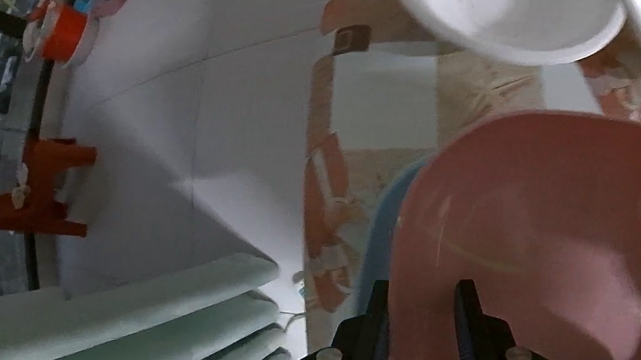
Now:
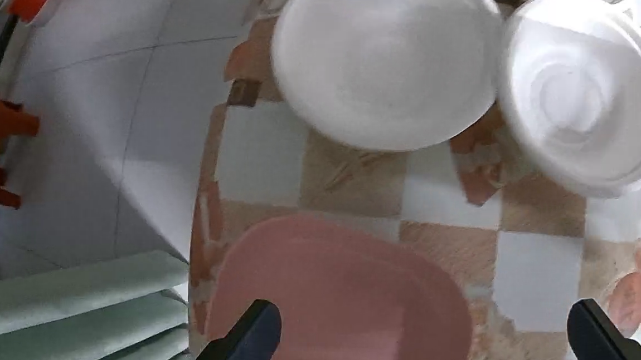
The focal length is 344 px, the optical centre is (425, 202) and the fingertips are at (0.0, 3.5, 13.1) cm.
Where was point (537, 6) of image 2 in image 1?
out of view
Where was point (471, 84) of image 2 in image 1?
[594, 5]
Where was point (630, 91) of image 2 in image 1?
out of view
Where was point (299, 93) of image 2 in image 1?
[434, 13]
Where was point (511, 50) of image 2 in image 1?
out of view
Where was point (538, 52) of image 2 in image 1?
out of view
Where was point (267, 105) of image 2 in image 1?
[383, 47]
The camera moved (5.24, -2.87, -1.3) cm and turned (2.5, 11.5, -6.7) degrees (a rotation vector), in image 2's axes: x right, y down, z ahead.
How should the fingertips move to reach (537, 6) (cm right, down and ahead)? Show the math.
Match in image 1: out of view, so can't triangulate
Estimated depth ≈ 18.8 cm
Right of the camera ≈ 7.3 cm
Down from the camera ≈ -12.8 cm
From the fingertips = (right, down, depth) - fingertips = (7.3, -12.8, 18.8) - (0.0, 3.5, 13.1) = (7.3, -16.3, 5.7) cm
Is that point where the fingertips would close? no
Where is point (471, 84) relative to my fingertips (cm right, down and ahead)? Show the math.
Match in image 1: (594, 5)
Lens distortion: too large to triangulate
Estimated depth ≈ 21.1 cm
Right of the camera ≈ 2.9 cm
Down from the camera ≈ -7.6 cm
From the fingertips = (right, down, depth) - fingertips = (2.9, -7.6, 21.1) - (0.0, 3.5, 13.1) = (2.9, -11.1, 8.0) cm
Is that point where the fingertips would close? no
